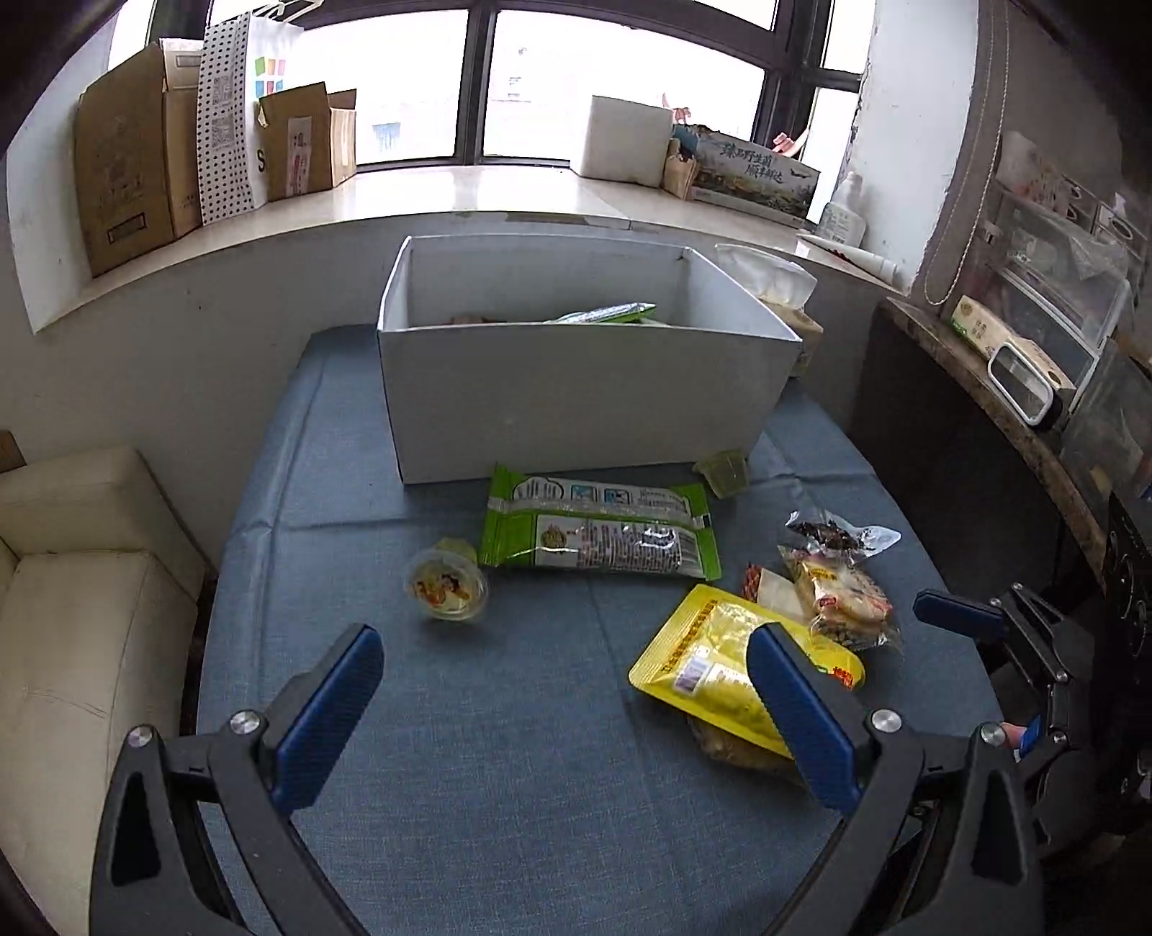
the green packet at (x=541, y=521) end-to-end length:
6.0 inches
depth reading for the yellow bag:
8.3 inches
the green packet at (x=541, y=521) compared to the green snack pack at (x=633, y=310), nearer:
the green packet
